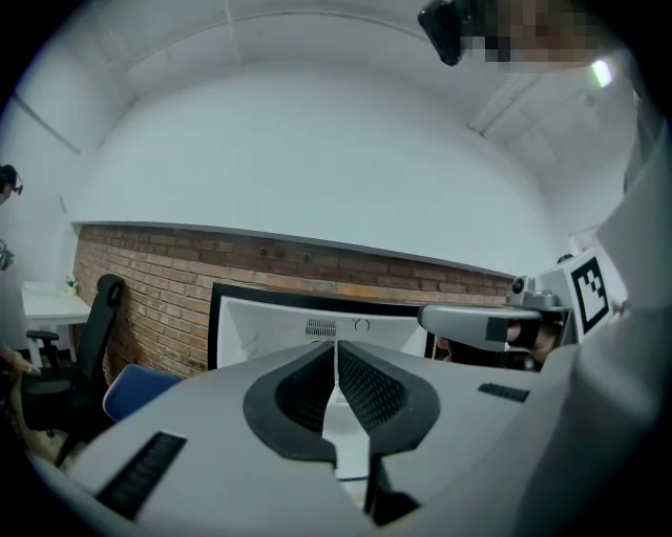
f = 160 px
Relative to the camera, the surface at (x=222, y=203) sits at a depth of 53 cm.
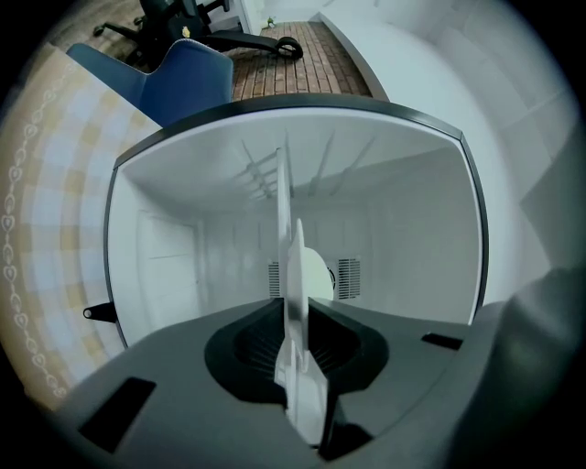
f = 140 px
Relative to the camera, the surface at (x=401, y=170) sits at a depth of 15 cm.
